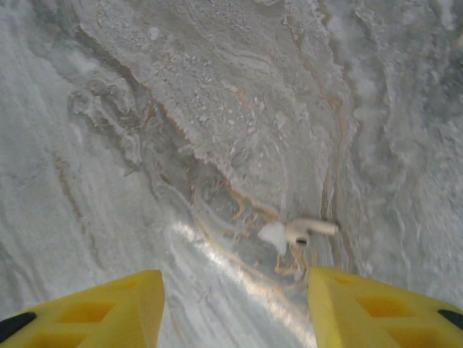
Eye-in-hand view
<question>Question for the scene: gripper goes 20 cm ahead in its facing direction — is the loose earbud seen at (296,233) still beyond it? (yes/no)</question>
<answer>no</answer>
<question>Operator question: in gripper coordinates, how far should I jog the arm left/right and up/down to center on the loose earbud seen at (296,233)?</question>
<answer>right by 3.7 cm, down by 3.1 cm</answer>
